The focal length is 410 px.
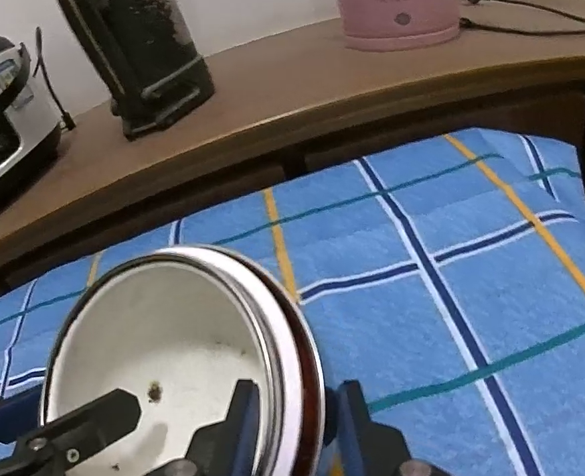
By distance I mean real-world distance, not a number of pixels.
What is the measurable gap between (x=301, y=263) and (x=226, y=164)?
13.8cm

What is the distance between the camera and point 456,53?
0.367 metres

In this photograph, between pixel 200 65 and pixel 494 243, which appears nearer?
pixel 494 243

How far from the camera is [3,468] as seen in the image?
0.280 ft

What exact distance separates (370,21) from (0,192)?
46.6 centimetres

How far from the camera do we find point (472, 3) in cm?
55.5

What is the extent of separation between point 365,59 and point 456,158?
17.4 centimetres

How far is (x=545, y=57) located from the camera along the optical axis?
324 mm

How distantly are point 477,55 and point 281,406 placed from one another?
0.390m

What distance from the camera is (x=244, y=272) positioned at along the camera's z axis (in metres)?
0.131

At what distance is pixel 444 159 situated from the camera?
303 millimetres

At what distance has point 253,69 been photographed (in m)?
0.483

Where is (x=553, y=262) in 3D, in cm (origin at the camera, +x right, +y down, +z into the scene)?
(15.1, 1.0, 20.2)

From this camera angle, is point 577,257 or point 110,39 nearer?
point 577,257

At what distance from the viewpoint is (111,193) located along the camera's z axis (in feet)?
1.127

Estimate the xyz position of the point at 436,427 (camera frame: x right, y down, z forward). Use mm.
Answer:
(63, 80, 156)

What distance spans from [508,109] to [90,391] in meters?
0.409

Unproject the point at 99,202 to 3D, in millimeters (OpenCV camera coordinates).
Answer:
(-176, -36, 346)

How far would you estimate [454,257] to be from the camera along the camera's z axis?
22.7cm

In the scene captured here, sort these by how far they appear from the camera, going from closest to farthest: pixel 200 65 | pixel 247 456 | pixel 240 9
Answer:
pixel 247 456, pixel 200 65, pixel 240 9

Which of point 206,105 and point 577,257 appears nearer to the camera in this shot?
point 577,257

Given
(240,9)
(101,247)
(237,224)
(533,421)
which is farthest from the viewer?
(240,9)

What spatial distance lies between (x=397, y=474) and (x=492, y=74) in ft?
1.196
